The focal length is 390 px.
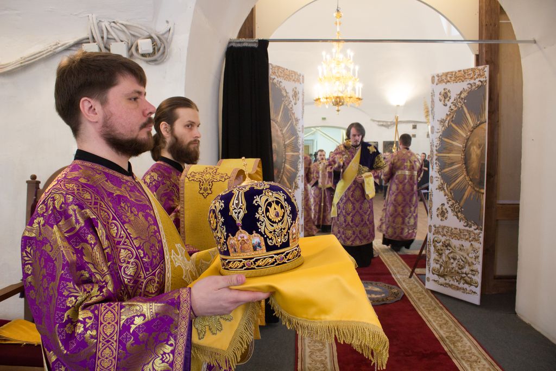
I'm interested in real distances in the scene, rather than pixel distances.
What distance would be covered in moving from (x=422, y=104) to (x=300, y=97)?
10.1 meters

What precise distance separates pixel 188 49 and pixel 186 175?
3.84 feet

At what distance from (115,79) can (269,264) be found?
687mm

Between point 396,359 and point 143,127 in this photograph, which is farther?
point 396,359

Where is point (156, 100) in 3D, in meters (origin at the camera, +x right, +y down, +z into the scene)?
(-0.78, -0.54, 2.52)

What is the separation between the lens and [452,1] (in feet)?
15.2

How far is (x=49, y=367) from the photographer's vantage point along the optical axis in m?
1.04

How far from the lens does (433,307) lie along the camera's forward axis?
3.86 metres

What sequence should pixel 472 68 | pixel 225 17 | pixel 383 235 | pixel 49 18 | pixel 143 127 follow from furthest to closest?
pixel 383 235, pixel 472 68, pixel 225 17, pixel 49 18, pixel 143 127

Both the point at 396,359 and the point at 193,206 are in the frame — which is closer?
the point at 193,206

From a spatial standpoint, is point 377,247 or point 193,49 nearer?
point 193,49

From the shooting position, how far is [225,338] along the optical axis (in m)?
1.03

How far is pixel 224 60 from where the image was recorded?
337 cm

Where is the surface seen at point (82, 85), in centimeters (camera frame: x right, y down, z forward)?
(-55, -28, 110)

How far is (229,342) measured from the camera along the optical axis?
3.35 feet

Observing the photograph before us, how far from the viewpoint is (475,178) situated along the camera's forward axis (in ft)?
12.5

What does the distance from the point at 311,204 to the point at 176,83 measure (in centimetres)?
525

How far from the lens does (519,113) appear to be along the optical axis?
424cm

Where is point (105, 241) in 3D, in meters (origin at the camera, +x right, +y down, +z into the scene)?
(-0.45, 0.15, 1.01)

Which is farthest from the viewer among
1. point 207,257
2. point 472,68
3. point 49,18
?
point 472,68

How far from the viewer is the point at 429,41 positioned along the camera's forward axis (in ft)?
11.4

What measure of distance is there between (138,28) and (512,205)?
3947 millimetres

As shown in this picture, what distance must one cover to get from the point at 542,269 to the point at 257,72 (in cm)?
289
